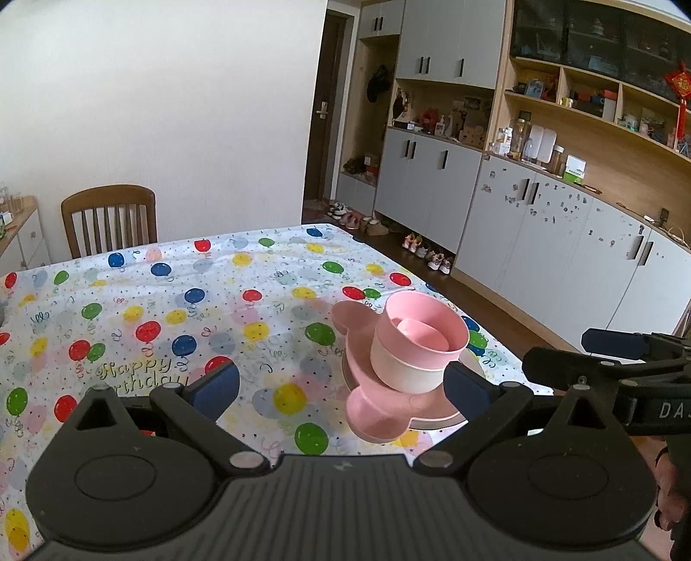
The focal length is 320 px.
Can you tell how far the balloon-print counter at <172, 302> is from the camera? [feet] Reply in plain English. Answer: Estimated at 1.7 feet.
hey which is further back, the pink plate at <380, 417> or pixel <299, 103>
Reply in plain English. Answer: Farther: pixel <299, 103>
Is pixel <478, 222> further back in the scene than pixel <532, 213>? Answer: yes
